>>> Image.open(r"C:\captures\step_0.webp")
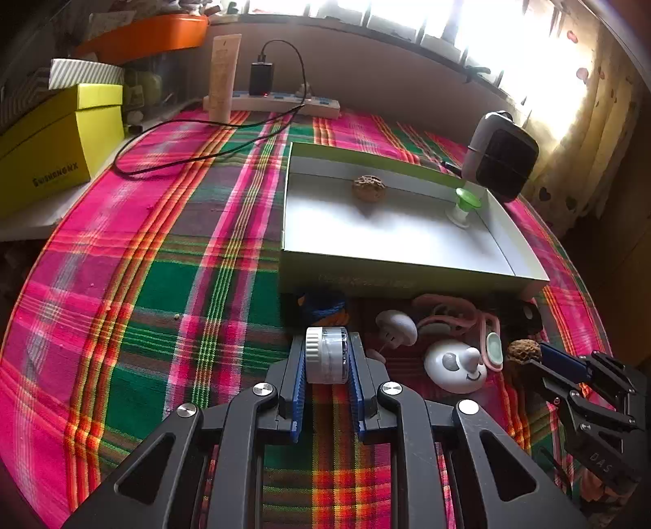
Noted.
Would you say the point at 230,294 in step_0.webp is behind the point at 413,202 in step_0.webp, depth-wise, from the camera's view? No
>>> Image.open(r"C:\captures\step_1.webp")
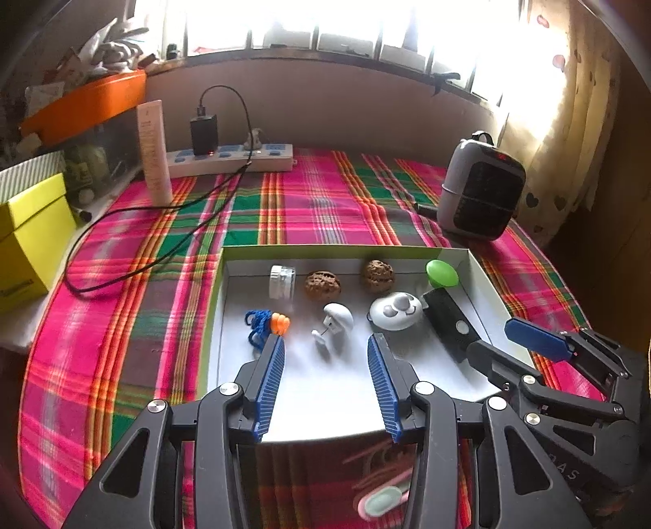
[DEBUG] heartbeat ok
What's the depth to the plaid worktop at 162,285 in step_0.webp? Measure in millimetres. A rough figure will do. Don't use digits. One hundred thirty-five millimetres
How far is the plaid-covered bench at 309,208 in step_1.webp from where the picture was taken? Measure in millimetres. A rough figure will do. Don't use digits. Three hundred two millimetres
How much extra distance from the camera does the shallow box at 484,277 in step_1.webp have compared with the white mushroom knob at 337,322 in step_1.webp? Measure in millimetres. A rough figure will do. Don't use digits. Thirty-five millimetres
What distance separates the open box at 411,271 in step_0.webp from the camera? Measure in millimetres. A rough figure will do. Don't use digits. One hundred thirty-seven millimetres
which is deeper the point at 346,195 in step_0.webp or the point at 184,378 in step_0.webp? The point at 346,195 in step_0.webp
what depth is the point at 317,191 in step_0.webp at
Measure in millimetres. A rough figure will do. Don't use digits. Two hundred twenty millimetres
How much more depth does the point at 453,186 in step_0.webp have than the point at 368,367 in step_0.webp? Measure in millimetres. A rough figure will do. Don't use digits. One hundred sixty millimetres
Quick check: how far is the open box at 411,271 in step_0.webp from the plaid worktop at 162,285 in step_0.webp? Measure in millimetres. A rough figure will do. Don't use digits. One hundred fifty-one millimetres
